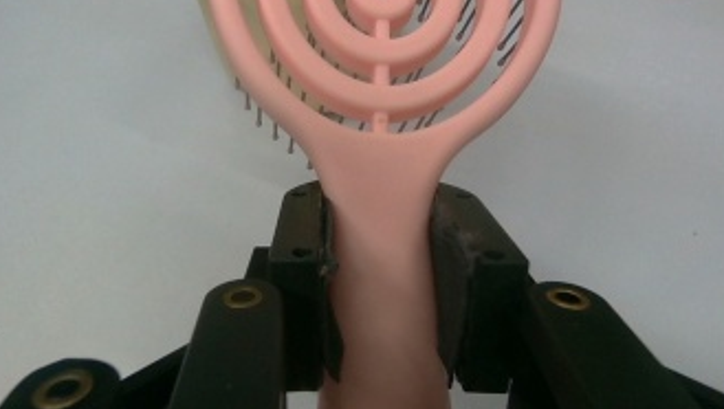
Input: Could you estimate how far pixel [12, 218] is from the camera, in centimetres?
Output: Pixel [12, 218] sits about 22.2 cm away.
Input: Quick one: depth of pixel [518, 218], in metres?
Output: Its depth is about 0.210 m.
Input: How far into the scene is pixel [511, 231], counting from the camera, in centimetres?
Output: That's 20.7 cm.
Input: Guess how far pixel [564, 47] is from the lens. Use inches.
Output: That's 10.6 in.
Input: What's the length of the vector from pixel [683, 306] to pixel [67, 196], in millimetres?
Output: It comes to 273 mm.
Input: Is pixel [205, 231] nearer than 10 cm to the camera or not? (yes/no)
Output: No
